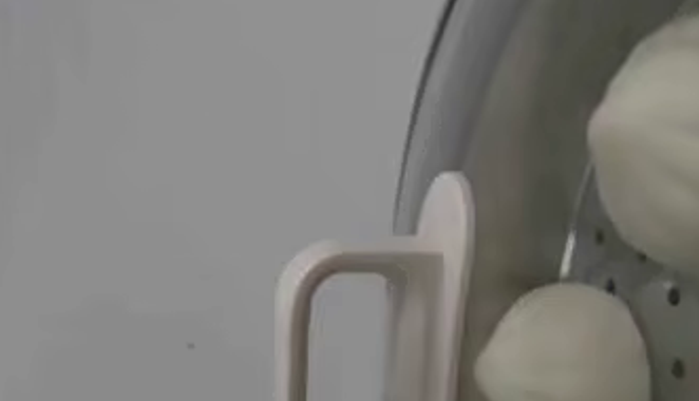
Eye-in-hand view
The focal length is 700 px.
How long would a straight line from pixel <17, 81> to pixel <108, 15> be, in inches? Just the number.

3.0

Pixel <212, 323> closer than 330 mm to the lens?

no

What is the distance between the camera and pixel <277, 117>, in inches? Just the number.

19.8

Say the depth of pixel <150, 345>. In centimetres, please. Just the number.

50.0

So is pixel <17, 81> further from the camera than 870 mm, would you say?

no

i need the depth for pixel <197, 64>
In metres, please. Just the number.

0.488

